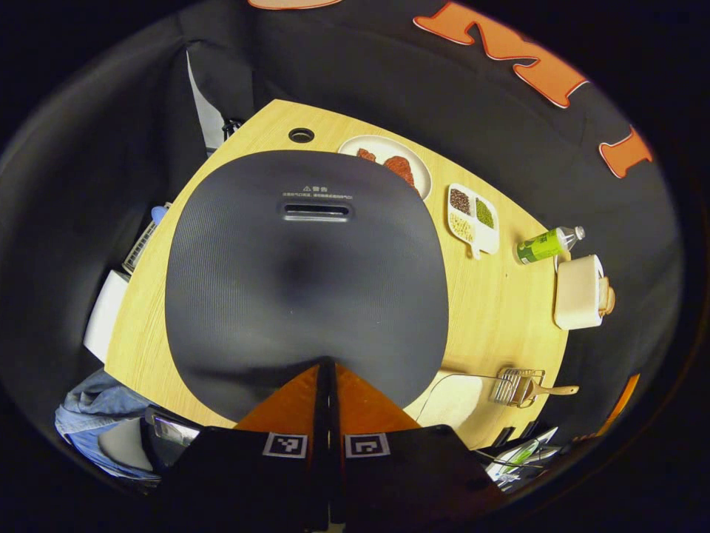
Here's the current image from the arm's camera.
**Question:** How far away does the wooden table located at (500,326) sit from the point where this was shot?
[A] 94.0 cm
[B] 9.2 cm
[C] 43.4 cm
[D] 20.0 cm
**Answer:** [C]

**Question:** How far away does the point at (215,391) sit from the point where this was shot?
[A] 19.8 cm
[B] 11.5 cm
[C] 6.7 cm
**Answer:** [B]

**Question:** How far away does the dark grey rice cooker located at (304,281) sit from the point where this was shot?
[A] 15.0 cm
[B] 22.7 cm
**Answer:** [A]

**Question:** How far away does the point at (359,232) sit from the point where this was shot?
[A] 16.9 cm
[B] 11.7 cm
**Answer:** [A]

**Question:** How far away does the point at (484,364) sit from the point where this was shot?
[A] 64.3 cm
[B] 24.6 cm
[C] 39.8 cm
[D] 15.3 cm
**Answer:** [C]

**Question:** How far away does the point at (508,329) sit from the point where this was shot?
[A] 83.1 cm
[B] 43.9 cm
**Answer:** [B]

